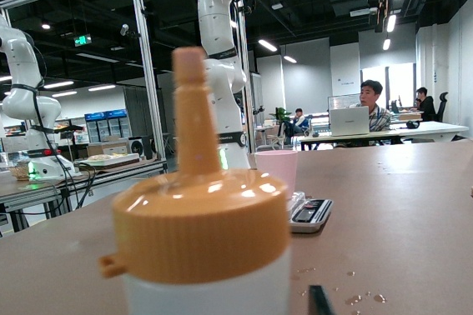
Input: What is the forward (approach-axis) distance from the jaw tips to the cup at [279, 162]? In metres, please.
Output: 0.387
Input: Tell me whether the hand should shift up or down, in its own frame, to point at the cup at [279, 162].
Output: up
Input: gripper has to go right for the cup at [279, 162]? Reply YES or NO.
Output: YES
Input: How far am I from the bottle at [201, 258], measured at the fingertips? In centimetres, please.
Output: 9.4
